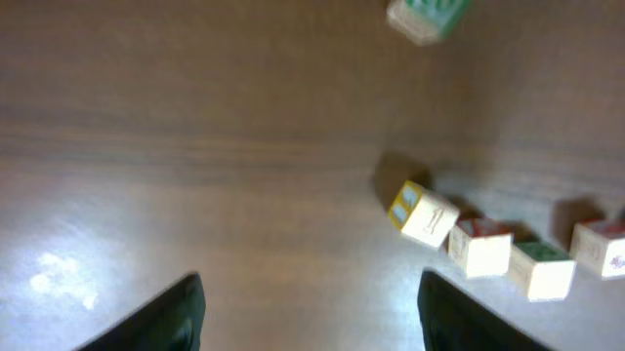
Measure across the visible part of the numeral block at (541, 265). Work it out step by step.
Physical span ≈ 4.4 cm
Edge pixels: (537, 300), (545, 243)
Span in the image = √((545 - 537)² + (300 - 243)²) = 58 px
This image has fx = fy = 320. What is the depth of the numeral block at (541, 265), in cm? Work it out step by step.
Distance = focal length · physical span / span in the image = 320 · 4.4 / 58 = 24.3 cm
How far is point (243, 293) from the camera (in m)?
0.254
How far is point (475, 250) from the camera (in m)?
0.219
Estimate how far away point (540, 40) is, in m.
0.207
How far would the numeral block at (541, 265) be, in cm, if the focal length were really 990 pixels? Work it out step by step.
Distance = focal length · physical span / span in the image = 990 · 4.4 / 58 = 75.1 cm
